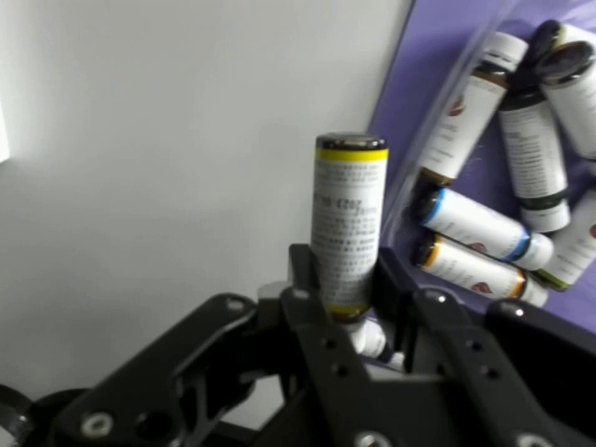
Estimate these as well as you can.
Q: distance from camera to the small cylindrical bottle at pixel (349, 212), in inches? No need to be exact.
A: 6 in
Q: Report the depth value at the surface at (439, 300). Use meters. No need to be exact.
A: 0.13 m
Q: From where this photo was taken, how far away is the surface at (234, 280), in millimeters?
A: 292 mm
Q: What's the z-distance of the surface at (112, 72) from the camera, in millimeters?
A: 249 mm
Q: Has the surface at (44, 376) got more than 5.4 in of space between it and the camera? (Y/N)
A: Y
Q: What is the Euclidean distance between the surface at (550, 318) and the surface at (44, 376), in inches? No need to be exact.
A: 13 in
